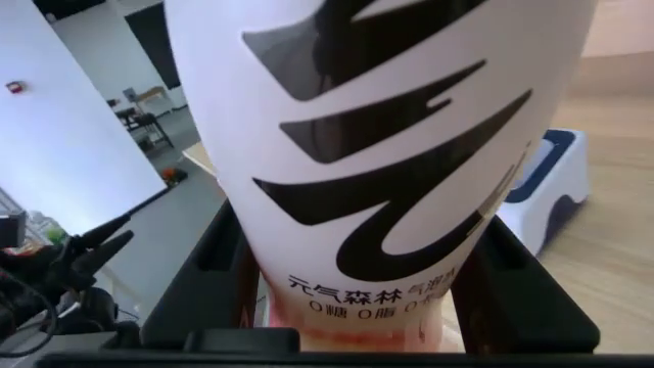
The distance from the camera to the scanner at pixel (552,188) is 24.5cm.
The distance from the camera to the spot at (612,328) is 20.2cm.
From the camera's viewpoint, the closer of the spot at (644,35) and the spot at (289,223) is the spot at (289,223).
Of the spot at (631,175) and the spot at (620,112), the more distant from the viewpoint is the spot at (620,112).
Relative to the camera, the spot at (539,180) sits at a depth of 24.3cm.
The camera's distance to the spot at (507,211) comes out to 23.6cm.
